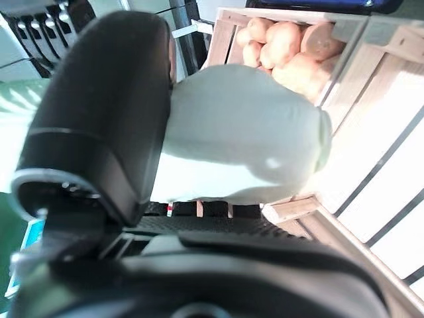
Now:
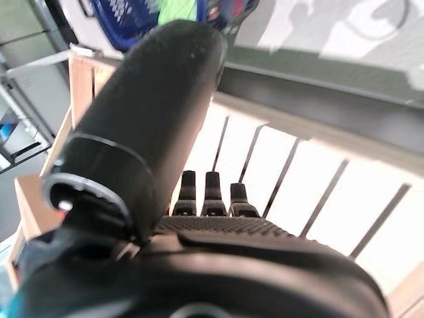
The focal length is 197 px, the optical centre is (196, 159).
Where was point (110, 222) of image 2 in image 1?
on the gripper
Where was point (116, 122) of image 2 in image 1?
on the gripper
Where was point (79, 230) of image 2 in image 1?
on the gripper
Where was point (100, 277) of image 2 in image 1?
on the gripper
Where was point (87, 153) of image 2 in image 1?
on the gripper
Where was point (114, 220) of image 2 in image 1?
on the gripper
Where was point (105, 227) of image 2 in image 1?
on the gripper
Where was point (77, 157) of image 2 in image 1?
on the gripper
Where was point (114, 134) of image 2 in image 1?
on the gripper
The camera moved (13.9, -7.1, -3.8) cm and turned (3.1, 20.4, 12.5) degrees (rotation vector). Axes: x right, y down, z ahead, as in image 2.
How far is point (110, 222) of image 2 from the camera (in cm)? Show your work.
In image 1: it moves with the camera, so can't triangulate
Depth ≈ 5.3 cm
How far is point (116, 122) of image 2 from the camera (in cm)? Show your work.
In image 1: it moves with the camera, so can't triangulate
Depth ≈ 5.6 cm
